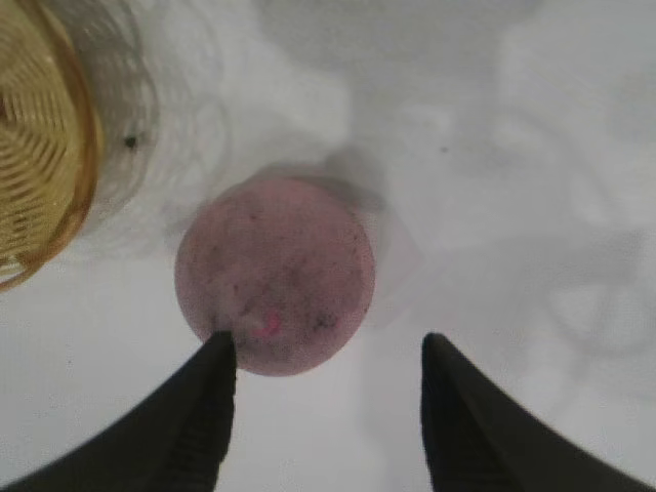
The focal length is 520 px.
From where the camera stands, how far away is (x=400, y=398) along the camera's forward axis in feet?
0.643

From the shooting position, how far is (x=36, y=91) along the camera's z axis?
158 mm

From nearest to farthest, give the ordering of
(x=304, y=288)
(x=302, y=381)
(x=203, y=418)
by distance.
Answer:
(x=203, y=418) < (x=304, y=288) < (x=302, y=381)

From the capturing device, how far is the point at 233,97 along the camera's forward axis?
0.167 meters

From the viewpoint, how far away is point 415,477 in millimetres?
207

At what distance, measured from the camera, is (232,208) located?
14.9 cm

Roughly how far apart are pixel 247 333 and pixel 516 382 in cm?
10.2

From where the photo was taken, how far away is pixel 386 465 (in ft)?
0.681

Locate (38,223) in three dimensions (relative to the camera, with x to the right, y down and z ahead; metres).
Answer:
(-0.090, -0.003, 0.163)

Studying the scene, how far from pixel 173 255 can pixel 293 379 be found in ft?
0.213

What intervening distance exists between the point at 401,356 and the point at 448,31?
0.109 metres

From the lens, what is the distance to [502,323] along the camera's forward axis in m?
0.179

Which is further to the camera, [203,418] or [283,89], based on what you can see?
[283,89]

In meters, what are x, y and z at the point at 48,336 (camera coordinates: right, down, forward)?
(-0.112, 0.040, 0.210)

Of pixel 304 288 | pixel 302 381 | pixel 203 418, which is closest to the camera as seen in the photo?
pixel 203 418

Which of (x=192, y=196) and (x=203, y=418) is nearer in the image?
(x=203, y=418)

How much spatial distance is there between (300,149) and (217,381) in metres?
0.088

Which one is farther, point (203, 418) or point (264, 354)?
point (264, 354)

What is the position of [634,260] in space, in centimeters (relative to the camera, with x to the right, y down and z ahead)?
(9.5, 0.8, 16.7)

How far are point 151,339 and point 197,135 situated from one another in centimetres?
8.3

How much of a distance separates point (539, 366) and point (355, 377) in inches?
2.55

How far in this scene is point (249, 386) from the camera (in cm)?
20.4

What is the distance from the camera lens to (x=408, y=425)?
0.655 feet
